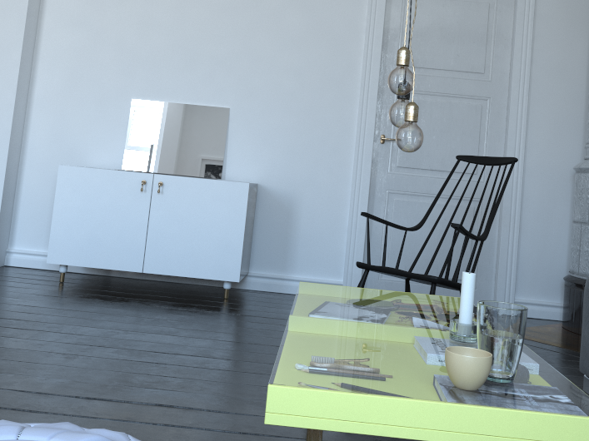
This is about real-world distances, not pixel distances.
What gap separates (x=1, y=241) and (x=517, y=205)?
3535mm

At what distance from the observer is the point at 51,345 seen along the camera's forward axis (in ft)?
10.2

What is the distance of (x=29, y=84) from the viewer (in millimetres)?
5179

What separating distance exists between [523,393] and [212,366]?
6.07 meters

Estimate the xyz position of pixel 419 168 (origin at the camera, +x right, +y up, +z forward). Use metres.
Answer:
(0.88, 0.36, 5.13)

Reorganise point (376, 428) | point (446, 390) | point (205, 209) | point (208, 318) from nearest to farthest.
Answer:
point (376, 428), point (208, 318), point (205, 209), point (446, 390)

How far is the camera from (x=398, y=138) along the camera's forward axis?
1.90 meters

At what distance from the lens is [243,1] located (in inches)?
200

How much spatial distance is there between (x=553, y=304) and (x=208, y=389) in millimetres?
3133

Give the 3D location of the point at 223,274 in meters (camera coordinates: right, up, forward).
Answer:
(-0.43, -0.32, 4.61)

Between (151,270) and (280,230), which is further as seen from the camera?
(280,230)

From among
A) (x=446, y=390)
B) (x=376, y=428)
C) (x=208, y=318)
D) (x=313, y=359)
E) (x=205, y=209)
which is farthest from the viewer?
(x=446, y=390)

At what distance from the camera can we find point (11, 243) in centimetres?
523

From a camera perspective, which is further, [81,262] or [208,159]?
[208,159]

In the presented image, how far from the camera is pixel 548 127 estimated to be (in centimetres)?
503

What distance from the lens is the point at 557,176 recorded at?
5039 mm

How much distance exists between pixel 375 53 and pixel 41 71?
2.37m

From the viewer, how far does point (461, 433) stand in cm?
129

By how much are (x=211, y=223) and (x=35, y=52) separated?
6.19 ft

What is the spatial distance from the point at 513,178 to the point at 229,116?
2.02 metres

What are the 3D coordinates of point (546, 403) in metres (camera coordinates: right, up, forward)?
(2.76, -2.00, 8.33)

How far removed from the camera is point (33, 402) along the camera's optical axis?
2390 mm
